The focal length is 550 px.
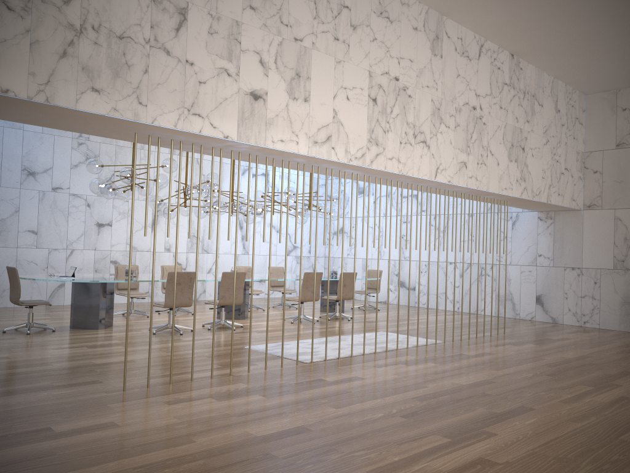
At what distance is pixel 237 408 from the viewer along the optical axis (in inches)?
186

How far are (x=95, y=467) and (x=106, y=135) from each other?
3437 millimetres

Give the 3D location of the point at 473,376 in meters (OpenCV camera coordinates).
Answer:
(1.84, 1.62, 6.33)

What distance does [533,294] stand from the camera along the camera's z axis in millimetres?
12492

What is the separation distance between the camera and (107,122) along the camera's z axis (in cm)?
506

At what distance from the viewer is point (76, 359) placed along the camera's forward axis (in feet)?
21.2

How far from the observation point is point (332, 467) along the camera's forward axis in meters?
3.48

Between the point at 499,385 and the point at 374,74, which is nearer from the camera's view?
the point at 499,385

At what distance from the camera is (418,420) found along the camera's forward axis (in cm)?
456

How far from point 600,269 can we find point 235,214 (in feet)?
25.2

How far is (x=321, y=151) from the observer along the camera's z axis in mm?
6496

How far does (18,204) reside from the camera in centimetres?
1153

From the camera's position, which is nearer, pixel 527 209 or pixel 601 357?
pixel 601 357

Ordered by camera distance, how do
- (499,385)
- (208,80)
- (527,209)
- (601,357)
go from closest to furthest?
(208,80) → (499,385) → (601,357) → (527,209)

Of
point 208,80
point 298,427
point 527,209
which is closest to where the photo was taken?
point 298,427

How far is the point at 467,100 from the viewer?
8.66m

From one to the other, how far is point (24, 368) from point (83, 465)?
3.08 m

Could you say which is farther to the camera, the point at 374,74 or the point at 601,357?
the point at 601,357

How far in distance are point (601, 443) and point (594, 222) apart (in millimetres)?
8572

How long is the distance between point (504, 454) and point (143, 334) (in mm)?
6148

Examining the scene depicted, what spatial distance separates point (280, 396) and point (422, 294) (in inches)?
398

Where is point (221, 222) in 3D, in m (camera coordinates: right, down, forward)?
(-2.57, -0.40, 14.95)

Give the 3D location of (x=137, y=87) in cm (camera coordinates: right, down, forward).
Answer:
(-161, -135, 494)
